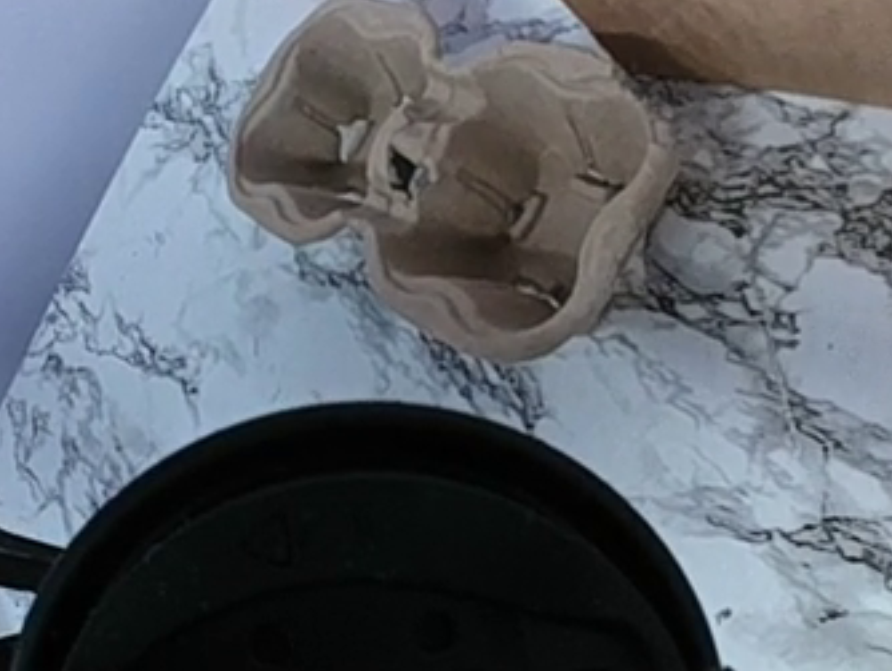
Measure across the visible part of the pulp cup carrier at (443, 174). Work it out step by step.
Real span ≈ 9.8 cm
Endpoints: (375, 289), (523, 41)
Apparent span = √((523 - 375)² + (289 - 41)²) = 289 px
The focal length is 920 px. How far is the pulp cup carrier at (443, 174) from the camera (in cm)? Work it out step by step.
Depth = focal length × real span / apparent span = 920 × 9.8 / 289 = 31.2 cm
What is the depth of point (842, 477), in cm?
22.7
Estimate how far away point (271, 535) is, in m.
0.097
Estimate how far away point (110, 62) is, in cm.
60.2
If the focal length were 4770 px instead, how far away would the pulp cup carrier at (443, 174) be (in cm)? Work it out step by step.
Depth = focal length × real span / apparent span = 4770 × 9.8 / 289 = 161.8 cm
